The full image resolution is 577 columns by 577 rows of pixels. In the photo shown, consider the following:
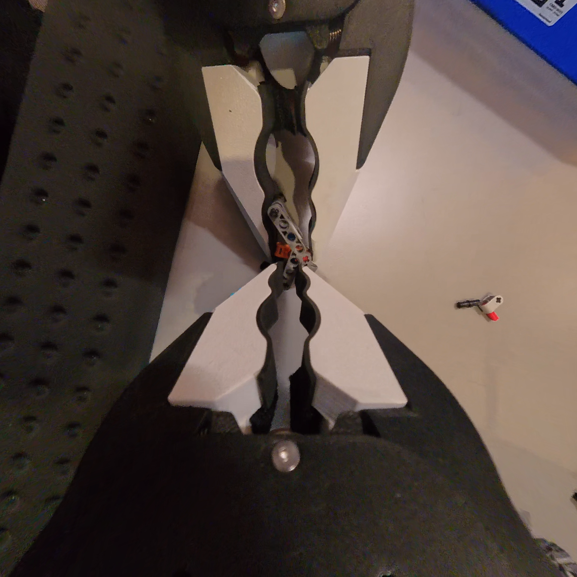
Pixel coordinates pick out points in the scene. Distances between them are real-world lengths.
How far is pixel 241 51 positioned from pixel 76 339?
17.2 centimetres

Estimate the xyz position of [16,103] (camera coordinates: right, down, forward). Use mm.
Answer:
(-173, -118, 155)

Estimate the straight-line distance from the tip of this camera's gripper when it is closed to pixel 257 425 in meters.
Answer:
0.118

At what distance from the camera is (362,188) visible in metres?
0.183

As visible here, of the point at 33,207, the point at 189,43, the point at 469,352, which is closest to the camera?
the point at 189,43

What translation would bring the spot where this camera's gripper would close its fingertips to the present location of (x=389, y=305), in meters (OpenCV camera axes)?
(0.076, 0.028, 0.032)

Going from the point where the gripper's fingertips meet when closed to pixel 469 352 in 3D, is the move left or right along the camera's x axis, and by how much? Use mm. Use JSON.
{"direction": "right", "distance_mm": 142}

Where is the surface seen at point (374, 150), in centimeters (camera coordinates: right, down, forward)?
(6.5, -10.4, 18.3)

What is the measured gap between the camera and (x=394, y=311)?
18.5cm

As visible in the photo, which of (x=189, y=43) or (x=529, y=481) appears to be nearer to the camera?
(x=189, y=43)

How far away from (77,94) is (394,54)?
0.176 metres

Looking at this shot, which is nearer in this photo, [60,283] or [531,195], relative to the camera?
[60,283]

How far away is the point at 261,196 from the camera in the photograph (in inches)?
5.13

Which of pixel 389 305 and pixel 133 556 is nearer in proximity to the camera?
pixel 133 556

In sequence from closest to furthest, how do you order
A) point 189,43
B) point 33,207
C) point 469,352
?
point 189,43 → point 33,207 → point 469,352

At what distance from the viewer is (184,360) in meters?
0.074

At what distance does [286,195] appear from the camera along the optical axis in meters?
0.177

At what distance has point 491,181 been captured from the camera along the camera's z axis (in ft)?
0.631

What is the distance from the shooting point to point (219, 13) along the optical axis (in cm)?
8.8

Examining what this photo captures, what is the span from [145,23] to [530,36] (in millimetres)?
282

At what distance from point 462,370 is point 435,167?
0.523 ft

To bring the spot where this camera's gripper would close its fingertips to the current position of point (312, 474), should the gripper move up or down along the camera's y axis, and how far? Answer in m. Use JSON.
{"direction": "down", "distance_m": 0.051}

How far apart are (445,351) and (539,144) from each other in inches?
7.26

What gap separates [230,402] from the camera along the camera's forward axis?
0.212ft

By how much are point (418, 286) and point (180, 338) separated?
6.83 inches

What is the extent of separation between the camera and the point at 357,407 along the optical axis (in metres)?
0.063

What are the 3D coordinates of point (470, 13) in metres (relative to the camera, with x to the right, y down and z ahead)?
(0.143, -0.216, 0.190)
